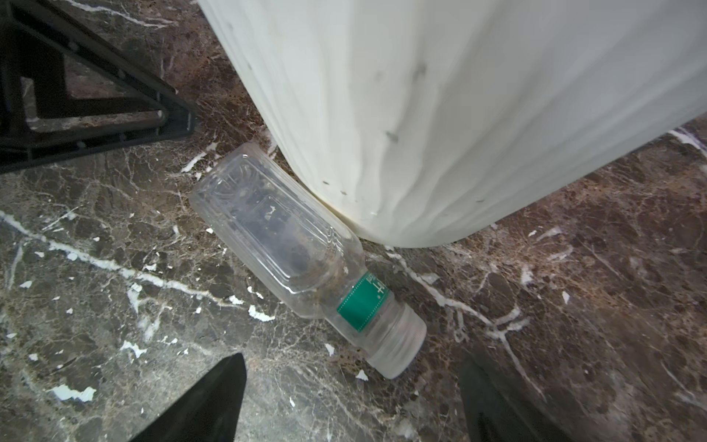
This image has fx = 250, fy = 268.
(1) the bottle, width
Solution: The width across the bottle works out to 56 millimetres.
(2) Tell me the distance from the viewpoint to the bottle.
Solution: Measured from the camera, the bottle is 145 millimetres away.
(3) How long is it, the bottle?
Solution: The longest side of the bottle is approximately 160 millimetres.
